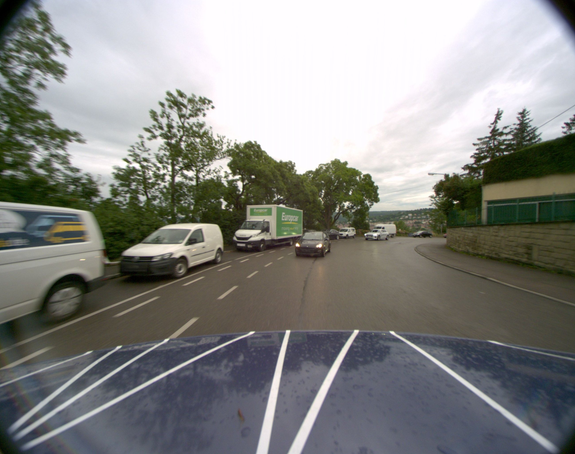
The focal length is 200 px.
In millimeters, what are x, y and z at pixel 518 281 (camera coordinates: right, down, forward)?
(8198, 1918, 7088)

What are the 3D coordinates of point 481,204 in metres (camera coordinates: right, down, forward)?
(12.91, -1.50, 13.38)

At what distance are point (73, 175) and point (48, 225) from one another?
7.16 metres

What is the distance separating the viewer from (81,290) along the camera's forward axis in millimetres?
3695

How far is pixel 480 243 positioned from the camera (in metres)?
11.1

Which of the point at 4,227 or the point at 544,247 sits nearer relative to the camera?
the point at 4,227

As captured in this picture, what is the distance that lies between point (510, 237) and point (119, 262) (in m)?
15.1

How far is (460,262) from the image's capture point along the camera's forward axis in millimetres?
11377

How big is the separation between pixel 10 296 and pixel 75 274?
2.89 ft

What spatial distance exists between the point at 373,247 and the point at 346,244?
145 inches

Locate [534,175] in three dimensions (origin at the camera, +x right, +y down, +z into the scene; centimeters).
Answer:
(1273, -263, 1038)

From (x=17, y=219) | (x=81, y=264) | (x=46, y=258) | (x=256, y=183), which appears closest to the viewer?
(x=17, y=219)

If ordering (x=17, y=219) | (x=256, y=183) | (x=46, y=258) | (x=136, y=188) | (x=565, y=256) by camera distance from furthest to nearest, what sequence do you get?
(x=256, y=183) → (x=136, y=188) → (x=565, y=256) → (x=46, y=258) → (x=17, y=219)

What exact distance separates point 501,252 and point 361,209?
28.4 metres

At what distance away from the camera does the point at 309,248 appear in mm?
11793

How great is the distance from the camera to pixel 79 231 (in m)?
3.84

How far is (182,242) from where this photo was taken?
26.8 feet

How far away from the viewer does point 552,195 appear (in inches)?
386

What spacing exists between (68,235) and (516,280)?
41.6ft

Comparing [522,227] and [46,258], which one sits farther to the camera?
[522,227]

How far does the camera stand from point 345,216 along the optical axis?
45352 mm

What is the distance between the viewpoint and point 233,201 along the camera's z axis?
21.3 metres

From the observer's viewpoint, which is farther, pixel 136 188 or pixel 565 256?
pixel 136 188
